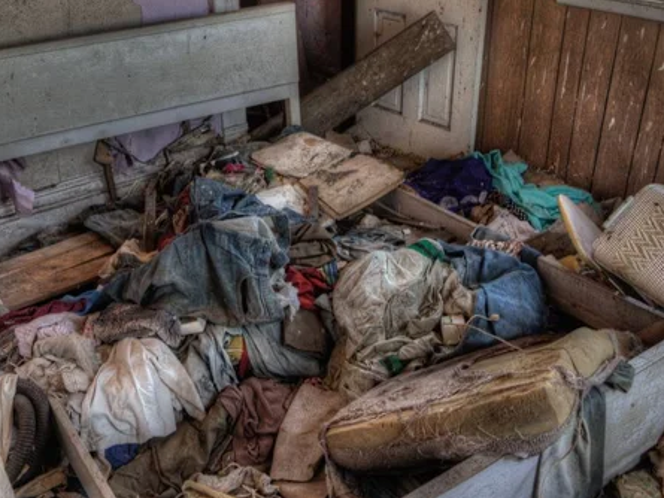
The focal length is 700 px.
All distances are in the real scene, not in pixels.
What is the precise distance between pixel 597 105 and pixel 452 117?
3.11 ft

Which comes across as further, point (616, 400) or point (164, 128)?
point (164, 128)

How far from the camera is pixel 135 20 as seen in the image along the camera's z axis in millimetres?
3616

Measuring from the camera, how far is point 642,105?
346 cm

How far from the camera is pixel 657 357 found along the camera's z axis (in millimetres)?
2244

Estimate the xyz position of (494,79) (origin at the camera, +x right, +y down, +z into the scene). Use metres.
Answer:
(0.97, -1.01, 4.13)

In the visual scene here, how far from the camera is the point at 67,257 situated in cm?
344

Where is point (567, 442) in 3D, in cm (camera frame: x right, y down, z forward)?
(70, 57, 208)

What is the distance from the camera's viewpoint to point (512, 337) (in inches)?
103

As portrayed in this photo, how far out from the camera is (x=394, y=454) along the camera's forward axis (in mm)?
1991

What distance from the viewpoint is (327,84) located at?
14.1 feet

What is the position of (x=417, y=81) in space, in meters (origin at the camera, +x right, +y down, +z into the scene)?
(0.54, -1.07, 4.43)

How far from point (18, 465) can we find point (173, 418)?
51 centimetres

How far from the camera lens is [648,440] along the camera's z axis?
2.42 meters

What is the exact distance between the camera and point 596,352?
206 cm

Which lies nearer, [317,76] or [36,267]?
[36,267]

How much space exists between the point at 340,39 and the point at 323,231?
2342 millimetres

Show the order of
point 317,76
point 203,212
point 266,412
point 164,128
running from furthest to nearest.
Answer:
point 317,76 → point 164,128 → point 203,212 → point 266,412

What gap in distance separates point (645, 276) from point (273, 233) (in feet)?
4.84

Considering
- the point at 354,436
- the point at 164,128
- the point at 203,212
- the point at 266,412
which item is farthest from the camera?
the point at 164,128

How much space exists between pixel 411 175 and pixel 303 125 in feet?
2.38

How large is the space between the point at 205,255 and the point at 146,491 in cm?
88

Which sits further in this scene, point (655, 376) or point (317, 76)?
point (317, 76)
